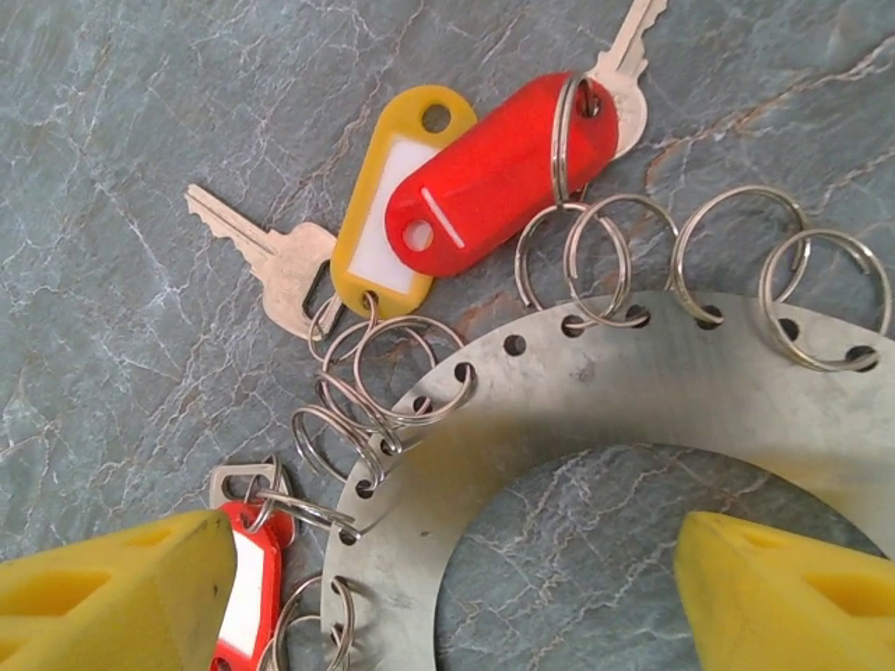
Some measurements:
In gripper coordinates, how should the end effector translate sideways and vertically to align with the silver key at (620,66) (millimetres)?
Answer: It's 31 mm right and 73 mm up in the gripper's frame.
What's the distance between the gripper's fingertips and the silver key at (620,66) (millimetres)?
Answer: Looks like 90 mm.
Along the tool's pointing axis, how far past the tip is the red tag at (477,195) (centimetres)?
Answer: Still 3.6 cm.
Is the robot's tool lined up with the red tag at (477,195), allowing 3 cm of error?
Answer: No
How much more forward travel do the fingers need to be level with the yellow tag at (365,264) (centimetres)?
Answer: 4.1 cm forward.
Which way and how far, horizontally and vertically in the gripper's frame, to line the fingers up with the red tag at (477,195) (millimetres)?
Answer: The alignment correction needed for the red tag at (477,195) in gripper coordinates is 4 mm right and 50 mm up.
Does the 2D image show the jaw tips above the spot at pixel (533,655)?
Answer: Yes.
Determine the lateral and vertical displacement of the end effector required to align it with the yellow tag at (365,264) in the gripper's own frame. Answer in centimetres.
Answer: Aligning the claw with the yellow tag at (365,264) in the gripper's own frame takes 1.9 cm left and 3.5 cm up.
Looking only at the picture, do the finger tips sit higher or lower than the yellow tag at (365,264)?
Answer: The finger tips are lower in the picture.
